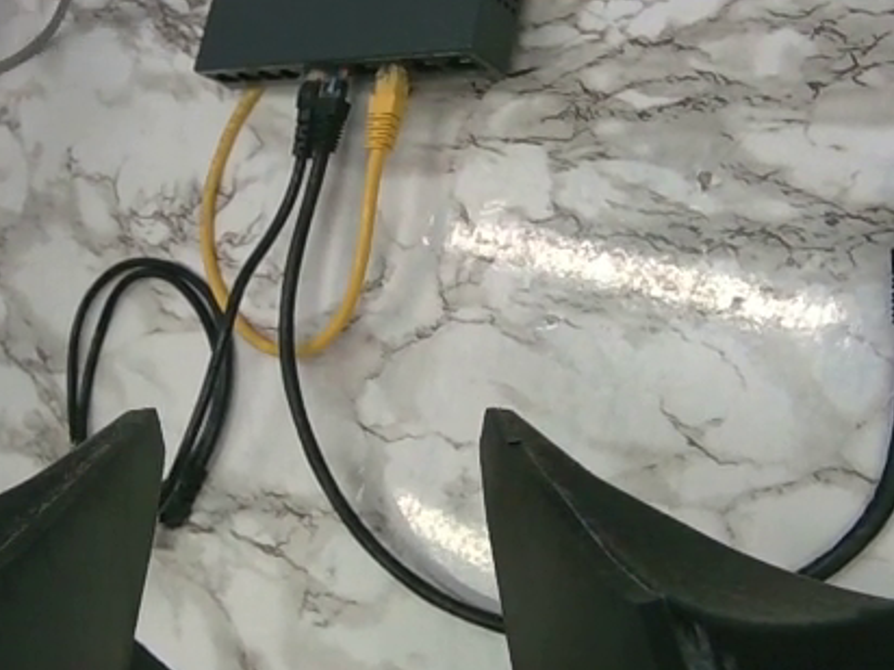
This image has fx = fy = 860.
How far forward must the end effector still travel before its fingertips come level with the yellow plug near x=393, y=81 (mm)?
Approx. 202 mm

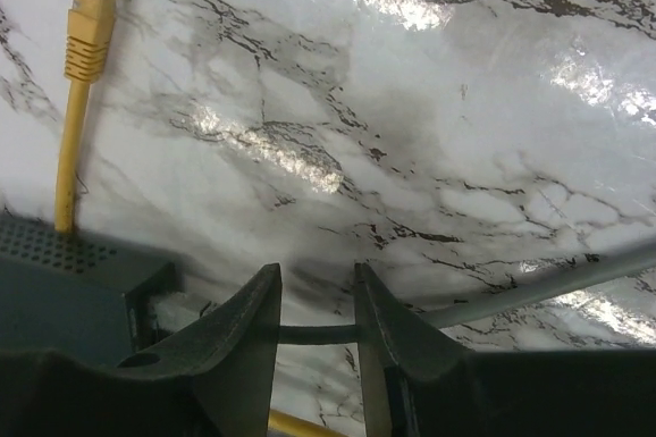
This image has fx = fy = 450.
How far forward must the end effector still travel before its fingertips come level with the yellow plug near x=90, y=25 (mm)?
Approx. 52 mm

